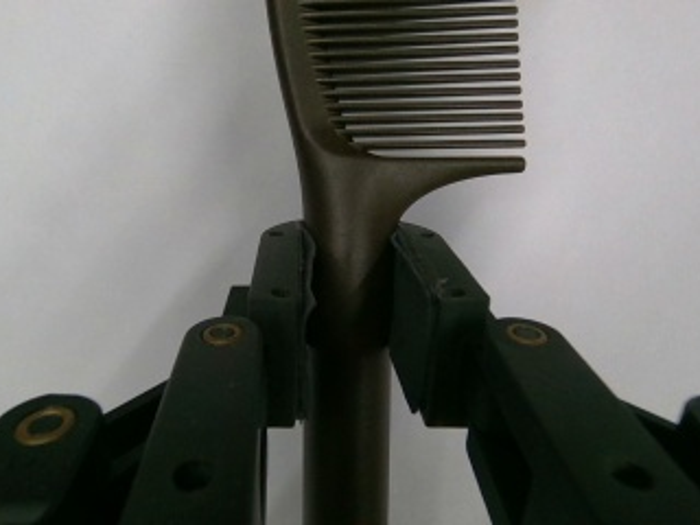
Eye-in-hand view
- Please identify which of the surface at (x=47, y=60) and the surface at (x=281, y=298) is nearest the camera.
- the surface at (x=281, y=298)
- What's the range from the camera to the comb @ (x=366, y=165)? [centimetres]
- about 8.8 centimeters
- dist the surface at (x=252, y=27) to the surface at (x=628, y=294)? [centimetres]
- about 13.3 centimeters
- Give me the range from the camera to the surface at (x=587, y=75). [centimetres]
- about 14.4 centimeters
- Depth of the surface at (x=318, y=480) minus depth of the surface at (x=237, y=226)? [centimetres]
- about -4.7 centimeters
